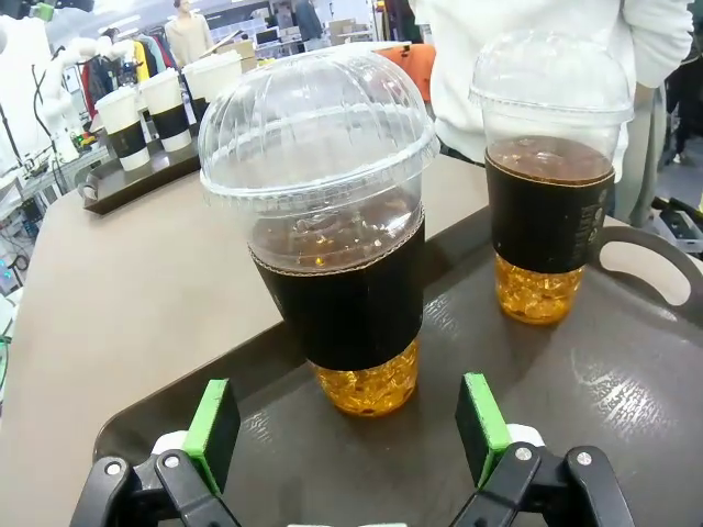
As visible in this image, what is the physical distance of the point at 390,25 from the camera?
422.3 centimetres

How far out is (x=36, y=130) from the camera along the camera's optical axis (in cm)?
192.0

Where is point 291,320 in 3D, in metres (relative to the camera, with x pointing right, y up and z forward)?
(-0.026, -0.019, 0.167)

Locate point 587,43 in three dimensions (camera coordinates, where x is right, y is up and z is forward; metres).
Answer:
(0.115, 0.114, 0.147)

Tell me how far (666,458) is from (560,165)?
6.74 inches

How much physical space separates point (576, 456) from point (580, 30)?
0.513 metres

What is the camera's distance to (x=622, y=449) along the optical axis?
0.165m

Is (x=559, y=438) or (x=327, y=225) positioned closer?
(x=327, y=225)

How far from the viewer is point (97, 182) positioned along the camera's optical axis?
702 millimetres

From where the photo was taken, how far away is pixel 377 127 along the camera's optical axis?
0.121 metres

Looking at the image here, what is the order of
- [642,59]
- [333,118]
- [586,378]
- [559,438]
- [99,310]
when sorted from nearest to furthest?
[333,118] → [559,438] → [586,378] → [99,310] → [642,59]

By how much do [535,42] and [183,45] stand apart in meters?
4.558

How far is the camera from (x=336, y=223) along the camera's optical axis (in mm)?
129

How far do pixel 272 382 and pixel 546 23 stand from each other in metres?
0.498

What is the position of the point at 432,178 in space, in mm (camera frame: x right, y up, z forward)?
(93, 112, 450)

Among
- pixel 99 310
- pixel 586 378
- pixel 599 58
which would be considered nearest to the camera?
pixel 599 58

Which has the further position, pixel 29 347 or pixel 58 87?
pixel 58 87

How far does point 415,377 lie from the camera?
0.722ft

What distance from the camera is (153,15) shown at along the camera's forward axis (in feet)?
13.837

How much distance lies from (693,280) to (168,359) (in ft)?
1.332

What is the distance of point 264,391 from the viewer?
24.1cm

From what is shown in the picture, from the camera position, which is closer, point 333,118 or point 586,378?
point 333,118

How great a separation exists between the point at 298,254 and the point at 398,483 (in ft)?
0.423
